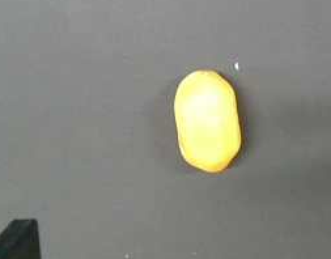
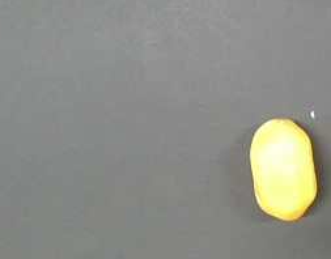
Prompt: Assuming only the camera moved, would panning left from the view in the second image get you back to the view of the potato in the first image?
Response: No.

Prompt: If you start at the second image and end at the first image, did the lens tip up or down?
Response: Down.

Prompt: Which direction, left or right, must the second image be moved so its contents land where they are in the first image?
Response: Left.

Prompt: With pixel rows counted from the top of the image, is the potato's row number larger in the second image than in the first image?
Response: Yes.

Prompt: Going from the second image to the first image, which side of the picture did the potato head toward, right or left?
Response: Left.

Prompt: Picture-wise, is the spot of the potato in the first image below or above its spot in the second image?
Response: Above.

